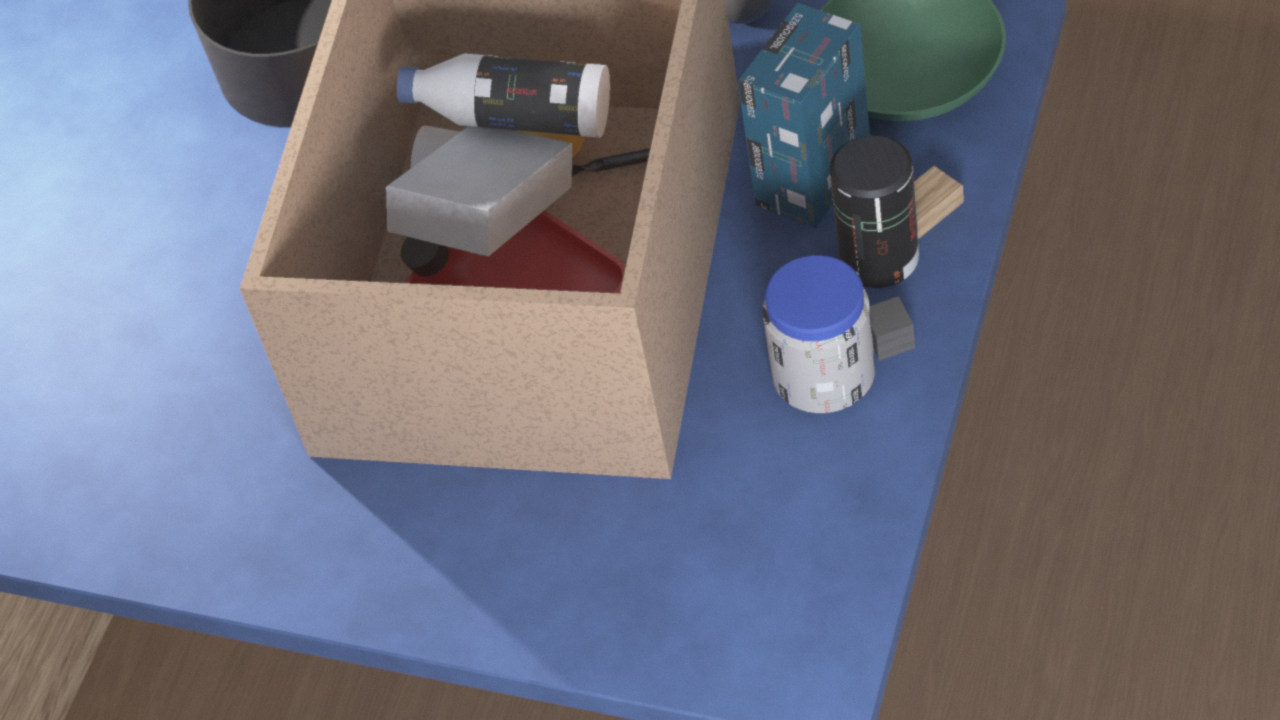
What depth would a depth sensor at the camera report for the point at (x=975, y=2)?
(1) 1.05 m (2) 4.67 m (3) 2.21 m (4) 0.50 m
(3) 2.21 m

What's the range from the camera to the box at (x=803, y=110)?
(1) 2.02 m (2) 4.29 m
(1) 2.02 m

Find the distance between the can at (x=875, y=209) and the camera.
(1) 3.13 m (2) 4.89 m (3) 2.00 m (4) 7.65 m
(3) 2.00 m

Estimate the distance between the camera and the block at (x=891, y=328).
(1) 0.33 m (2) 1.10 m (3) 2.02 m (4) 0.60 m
(3) 2.02 m

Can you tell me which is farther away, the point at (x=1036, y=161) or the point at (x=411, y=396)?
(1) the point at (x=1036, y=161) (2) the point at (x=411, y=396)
(1) the point at (x=1036, y=161)

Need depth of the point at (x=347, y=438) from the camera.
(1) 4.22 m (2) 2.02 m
(2) 2.02 m

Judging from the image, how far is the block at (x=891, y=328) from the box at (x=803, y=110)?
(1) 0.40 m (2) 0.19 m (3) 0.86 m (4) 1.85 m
(2) 0.19 m

